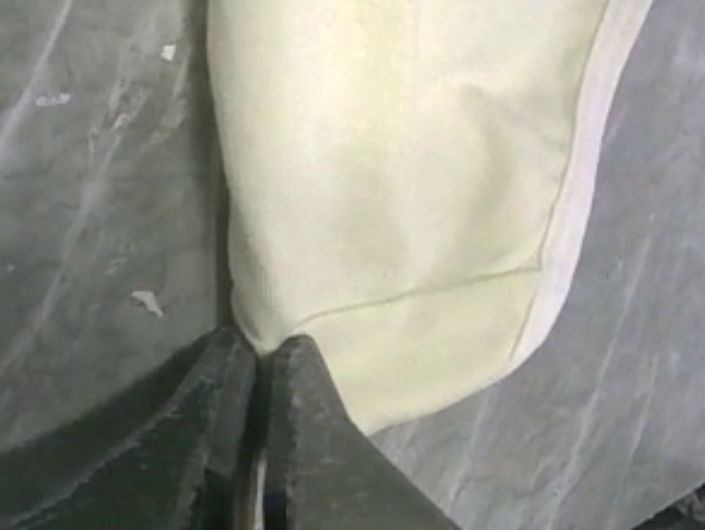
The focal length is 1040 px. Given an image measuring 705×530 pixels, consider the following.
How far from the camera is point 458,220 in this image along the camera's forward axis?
16.7 cm

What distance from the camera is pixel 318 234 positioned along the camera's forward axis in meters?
0.15

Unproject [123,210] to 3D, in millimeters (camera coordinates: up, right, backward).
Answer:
(7, -29, -131)

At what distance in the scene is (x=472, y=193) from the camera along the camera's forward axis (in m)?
0.17

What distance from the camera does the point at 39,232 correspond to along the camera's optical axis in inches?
4.79

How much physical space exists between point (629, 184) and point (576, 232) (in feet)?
0.20

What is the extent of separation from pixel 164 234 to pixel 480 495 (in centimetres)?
11.4

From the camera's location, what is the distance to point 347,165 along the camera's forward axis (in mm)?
148

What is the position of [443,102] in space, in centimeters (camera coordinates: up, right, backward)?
(2.5, 1.4, -16.0)

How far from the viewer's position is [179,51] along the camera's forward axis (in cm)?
13.2

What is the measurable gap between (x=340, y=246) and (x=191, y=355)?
26mm

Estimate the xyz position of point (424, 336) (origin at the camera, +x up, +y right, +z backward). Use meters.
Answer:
(-0.011, 0.011, -0.168)

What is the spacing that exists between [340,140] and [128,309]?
0.04 meters

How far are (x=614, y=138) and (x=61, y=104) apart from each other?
147 millimetres

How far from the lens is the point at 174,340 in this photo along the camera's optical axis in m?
0.14

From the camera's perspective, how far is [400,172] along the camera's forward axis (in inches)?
6.11

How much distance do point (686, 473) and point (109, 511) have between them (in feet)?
0.90

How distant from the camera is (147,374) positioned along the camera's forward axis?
141 millimetres
